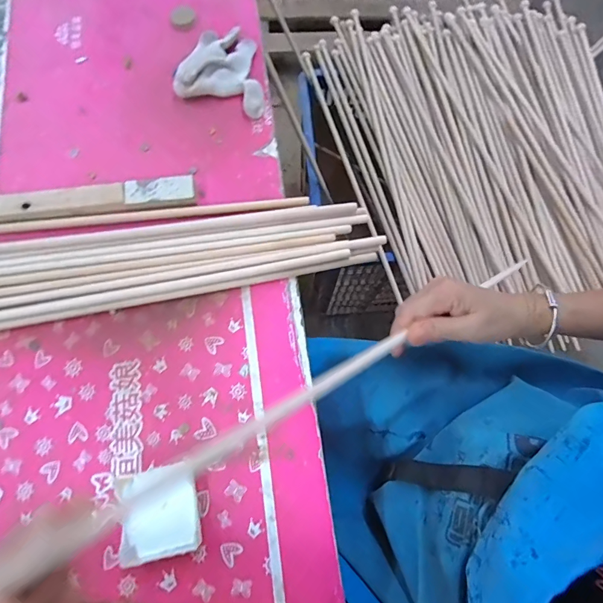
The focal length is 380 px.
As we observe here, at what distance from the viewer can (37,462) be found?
378 millimetres

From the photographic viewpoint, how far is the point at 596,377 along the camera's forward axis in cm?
40.8

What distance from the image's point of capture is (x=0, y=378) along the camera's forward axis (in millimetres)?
399

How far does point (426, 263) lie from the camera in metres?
0.691

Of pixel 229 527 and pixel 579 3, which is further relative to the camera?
pixel 579 3

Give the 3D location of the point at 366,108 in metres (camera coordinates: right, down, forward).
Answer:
(0.135, -0.398, 0.783)

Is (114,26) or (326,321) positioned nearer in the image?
(114,26)

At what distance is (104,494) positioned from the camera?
0.367 metres

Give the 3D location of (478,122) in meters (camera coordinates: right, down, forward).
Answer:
(0.347, -0.352, 0.742)

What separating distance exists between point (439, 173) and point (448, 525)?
601 millimetres

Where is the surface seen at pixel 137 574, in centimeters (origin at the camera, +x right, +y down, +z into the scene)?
(-15.2, 25.3, 35.1)

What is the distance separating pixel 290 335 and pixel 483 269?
42.8cm

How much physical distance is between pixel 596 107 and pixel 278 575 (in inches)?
39.06

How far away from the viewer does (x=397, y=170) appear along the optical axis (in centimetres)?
74.2

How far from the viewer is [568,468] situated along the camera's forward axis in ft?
0.800

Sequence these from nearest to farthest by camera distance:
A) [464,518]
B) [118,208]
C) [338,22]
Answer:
[464,518], [118,208], [338,22]

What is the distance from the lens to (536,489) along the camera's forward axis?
9.89 inches

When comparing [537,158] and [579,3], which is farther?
[579,3]

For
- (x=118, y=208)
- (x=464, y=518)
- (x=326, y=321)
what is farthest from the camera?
(x=326, y=321)

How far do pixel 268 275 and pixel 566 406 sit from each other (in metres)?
0.341

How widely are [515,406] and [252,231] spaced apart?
1.144 ft

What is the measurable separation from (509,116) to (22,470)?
938mm

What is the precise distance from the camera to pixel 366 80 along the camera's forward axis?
0.799m
